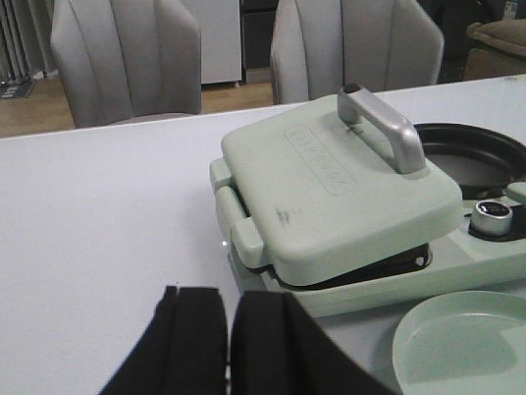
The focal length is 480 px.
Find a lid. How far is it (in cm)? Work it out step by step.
Pixel: (315, 202)
Edges: (221, 227), (422, 152)
Span in pixels = √((422 - 221)² + (227 - 152)²) = 215 px
Actual span ≈ 20.1 cm
Distance from the camera = focal length · actual span / span in pixels = 480 · 20.1 / 215 = 44.9 cm
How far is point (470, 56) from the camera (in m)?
1.786
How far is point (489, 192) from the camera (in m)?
0.492
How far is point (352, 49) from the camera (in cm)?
138.4
